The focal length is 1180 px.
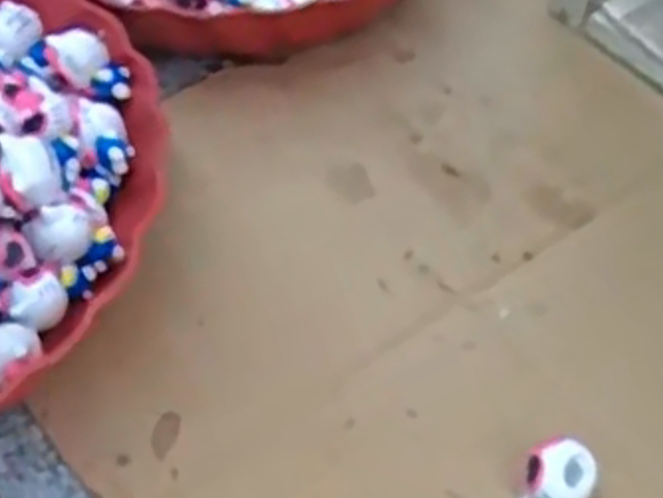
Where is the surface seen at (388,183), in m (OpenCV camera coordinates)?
(0.023, -0.027, 0.489)

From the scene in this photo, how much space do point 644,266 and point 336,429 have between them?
0.15m

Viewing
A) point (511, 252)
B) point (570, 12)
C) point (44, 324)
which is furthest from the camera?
point (570, 12)

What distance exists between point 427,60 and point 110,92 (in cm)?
15.2

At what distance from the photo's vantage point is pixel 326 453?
0.41 m

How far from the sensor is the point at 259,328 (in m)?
0.44

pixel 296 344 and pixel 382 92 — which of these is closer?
pixel 296 344

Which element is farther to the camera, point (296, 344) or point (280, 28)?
point (280, 28)

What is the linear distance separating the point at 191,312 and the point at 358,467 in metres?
0.09

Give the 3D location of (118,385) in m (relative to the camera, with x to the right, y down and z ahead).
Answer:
(-0.075, 0.048, 0.414)

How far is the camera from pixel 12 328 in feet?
1.29

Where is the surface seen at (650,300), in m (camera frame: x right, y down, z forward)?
(0.121, 0.019, 0.469)

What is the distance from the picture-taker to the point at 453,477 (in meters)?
0.41

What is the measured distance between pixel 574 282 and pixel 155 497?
18.6cm

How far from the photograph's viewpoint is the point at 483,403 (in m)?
0.43

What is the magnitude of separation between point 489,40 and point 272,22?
4.40 inches

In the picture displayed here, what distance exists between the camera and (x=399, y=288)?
460 millimetres

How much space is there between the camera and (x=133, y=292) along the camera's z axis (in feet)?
1.43

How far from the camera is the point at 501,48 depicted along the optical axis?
1.788 ft

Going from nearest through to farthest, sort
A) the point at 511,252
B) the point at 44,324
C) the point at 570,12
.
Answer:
the point at 44,324
the point at 511,252
the point at 570,12

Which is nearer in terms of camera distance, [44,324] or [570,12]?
[44,324]

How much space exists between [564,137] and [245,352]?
179 millimetres

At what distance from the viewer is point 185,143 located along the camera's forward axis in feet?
1.60
